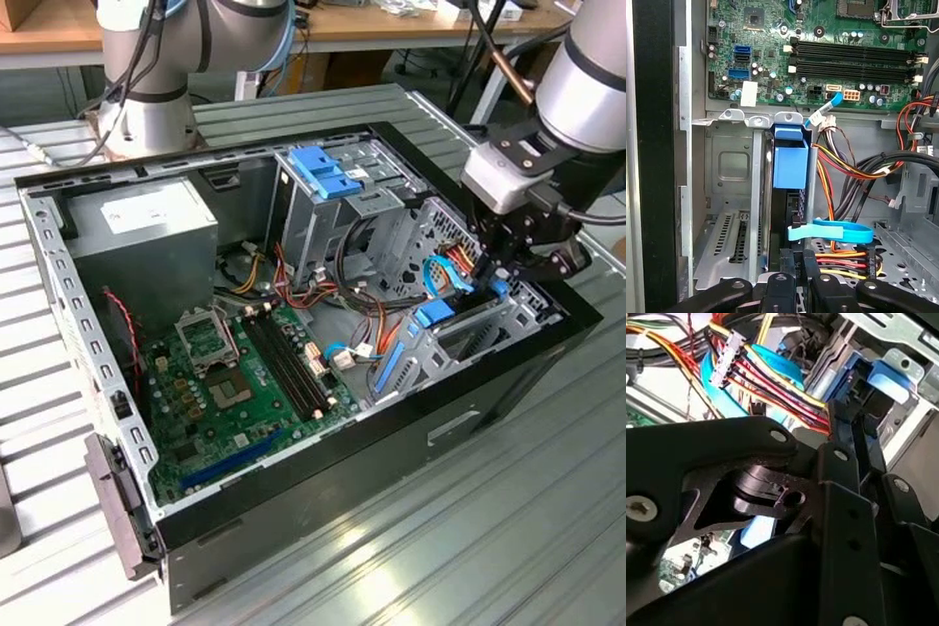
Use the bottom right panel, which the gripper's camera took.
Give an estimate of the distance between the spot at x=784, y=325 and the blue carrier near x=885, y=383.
10.6 cm

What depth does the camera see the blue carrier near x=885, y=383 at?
15.7 cm

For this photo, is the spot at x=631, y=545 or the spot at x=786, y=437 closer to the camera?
the spot at x=631, y=545

